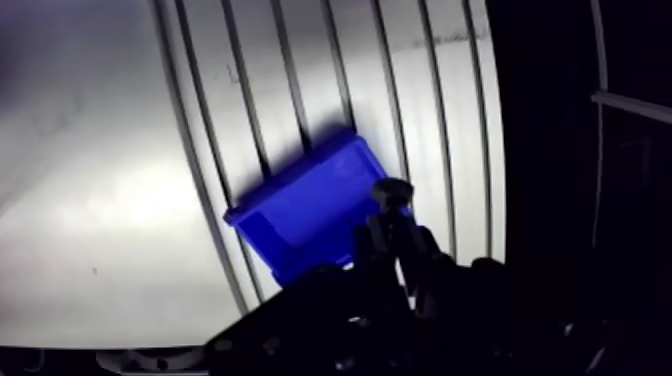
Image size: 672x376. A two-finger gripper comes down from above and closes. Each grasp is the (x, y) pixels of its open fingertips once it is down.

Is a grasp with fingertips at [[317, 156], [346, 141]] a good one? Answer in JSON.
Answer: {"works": false, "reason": "too_narrow"}

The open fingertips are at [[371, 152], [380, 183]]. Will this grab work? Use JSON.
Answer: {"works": false, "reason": "finger_hits_object"}

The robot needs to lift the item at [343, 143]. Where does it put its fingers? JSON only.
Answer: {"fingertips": [[287, 160], [298, 188]]}

